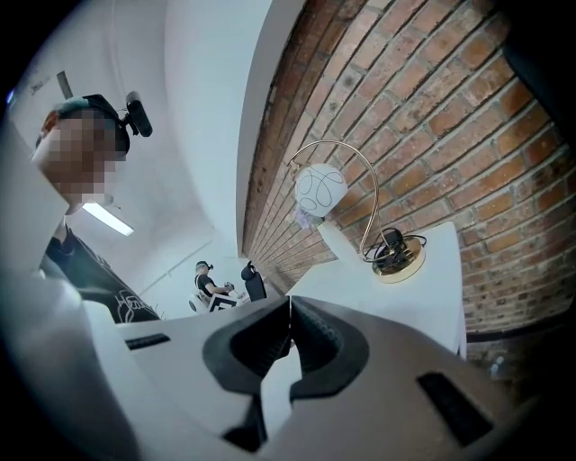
From the camera's viewpoint, the closer of pixel 193,205 and pixel 341,287 is pixel 341,287.
Pixel 199,154 and pixel 196,216 are 252.0 cm apart.
Straight-line distance, pixel 193,205 to pixel 341,287: 365.6 cm.
